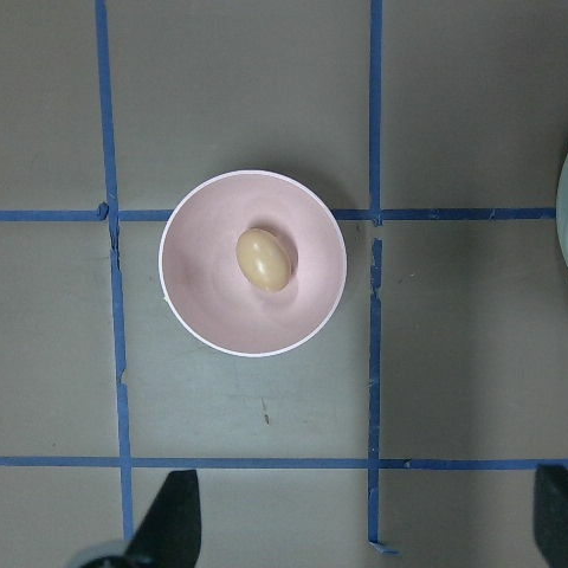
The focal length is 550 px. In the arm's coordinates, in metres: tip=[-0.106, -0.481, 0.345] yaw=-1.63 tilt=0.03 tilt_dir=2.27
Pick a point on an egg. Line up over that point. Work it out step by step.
Egg: at (264, 257)
Going straight down, the gripper lands at: (342, 299)
Gap right in the picture ≈ -0.067 m
Gap up in the picture ≈ 0.043 m
Picture right, in the arm's axes = (cos(yaw), sin(yaw)) = (cos(-1.63), sin(-1.63)) = (-0.059, -0.998)
Picture up, in the arm's axes = (-sin(yaw), cos(yaw)) = (0.998, -0.059)
Move = gap right × picture right + gap up × picture up = -0.067 × (-0.059, -0.998) + 0.043 × (0.998, -0.059) = (0.047, 0.064) m
Goal = tip + move = (-0.106, -0.481) + (0.047, 0.064) = (-0.059, -0.417) m
Length of the move = √(0.047² + 0.064²) = 0.079 m
Lined up before the move (within 0.02 m)? 0.079 ≥ 0.02, so no
